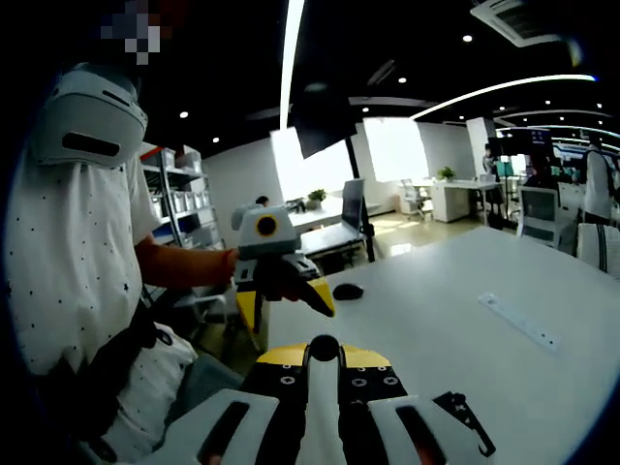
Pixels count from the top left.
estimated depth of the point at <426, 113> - 4176 millimeters
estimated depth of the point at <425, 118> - 4279 millimeters
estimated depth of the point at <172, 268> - 336 millimeters
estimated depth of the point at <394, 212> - 5080 millimeters
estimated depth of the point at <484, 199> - 2828 millimeters
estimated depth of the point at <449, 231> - 3110 millimeters
